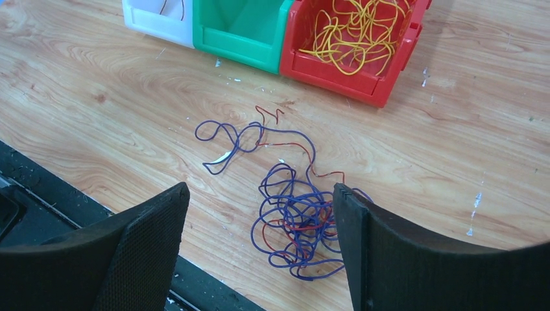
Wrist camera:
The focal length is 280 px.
gripper needs to avoid the white bin near (165, 26) — move left or right? Answer: right
If the white bin near (165, 26) were picked up and set down at the red plastic bin near (365, 87), which way would it have moved across the image: left or right? Answer: right
is the green bin near (239, 26) too far away for the fingertips if they can only reach 20 centimetres? Answer: yep
Moving the green bin near (239, 26) toward the red plastic bin near (365, 87): up or down, as seen in the picture? Answer: down
Would going 43 centimetres forward leave the gripper's fingertips short of the white bin near (165, 26)? Answer: nope
If the robot picked up the red plastic bin near (365, 87), which way would it have to carry it in the image to reach the white bin near (165, 26), down or up? Answer: up
